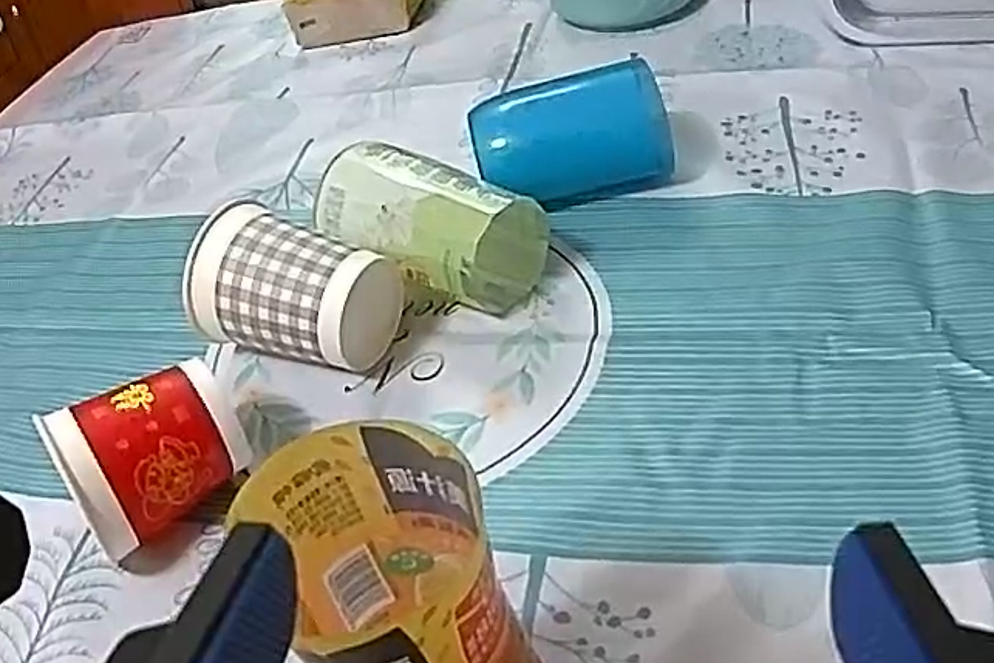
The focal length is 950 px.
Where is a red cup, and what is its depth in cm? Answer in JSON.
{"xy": [141, 448], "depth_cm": 34.6}
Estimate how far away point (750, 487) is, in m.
0.354
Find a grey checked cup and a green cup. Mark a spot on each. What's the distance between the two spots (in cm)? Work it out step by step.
Grey checked cup: at (289, 282), depth ~ 40.7 cm
Green cup: at (427, 220), depth ~ 43.3 cm
Offset across the image ~ 6.5 cm
Depth offset = 43.3 - 40.7 = 2.6 cm
Total distance = sqrt(offset across the image**2 + depth offset**2) = sqrt(6.5**2 + 2.6**2) = 7.0 cm
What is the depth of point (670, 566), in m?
0.332
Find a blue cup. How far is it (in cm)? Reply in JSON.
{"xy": [574, 133], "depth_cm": 48.8}
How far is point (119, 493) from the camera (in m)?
0.337
